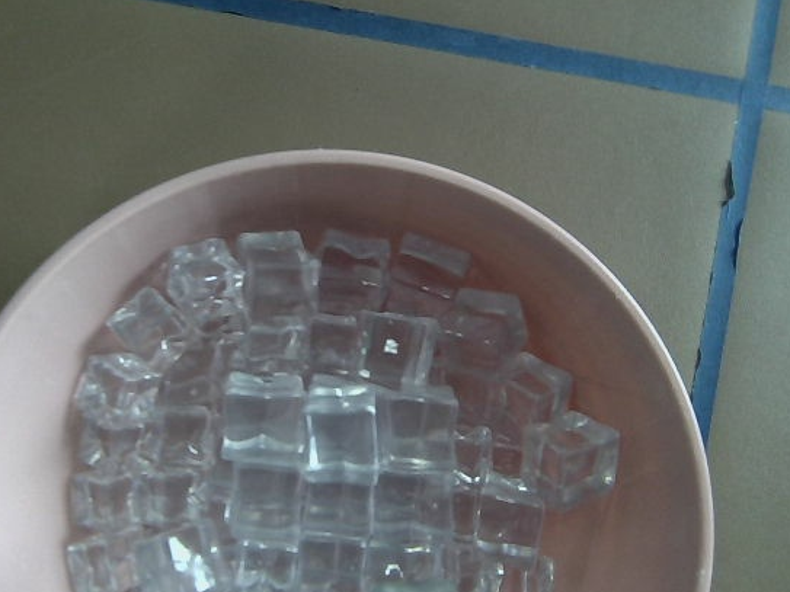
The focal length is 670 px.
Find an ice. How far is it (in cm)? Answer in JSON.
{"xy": [571, 453], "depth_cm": 21.2}
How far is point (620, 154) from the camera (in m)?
0.276
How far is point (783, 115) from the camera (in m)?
0.280
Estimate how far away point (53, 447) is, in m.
0.214
